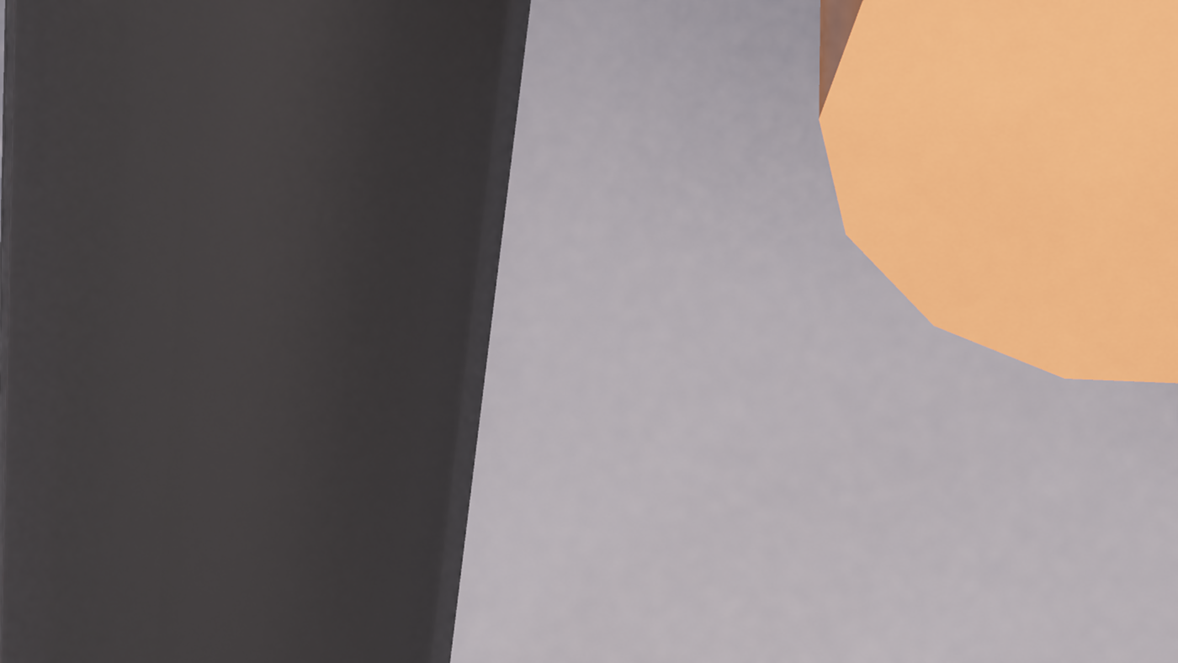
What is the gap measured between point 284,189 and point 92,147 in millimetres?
31

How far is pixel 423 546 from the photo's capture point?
77.5 cm

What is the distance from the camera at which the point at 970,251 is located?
714mm

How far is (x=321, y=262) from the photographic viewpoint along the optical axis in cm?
70.9

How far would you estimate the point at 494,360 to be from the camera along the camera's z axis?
1272 mm

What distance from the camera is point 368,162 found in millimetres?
698

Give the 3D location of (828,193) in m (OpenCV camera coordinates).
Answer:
(0.069, -0.040, 1.326)

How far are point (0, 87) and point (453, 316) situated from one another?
63.4cm

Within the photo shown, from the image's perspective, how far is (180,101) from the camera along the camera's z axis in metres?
0.69

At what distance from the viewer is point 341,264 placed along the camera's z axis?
711 mm

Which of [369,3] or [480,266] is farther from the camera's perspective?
[480,266]

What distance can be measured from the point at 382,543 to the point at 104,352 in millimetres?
63

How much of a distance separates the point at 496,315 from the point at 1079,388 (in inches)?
6.44

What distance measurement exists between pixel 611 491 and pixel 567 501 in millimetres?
12

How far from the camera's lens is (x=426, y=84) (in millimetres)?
692

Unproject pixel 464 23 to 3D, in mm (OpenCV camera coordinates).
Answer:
(-19, -47, 692)

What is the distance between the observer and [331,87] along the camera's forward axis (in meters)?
0.68

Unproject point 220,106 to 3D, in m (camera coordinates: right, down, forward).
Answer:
(-0.055, -0.034, 0.686)

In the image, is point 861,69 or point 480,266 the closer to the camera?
point 861,69

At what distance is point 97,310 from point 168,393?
0.69 inches
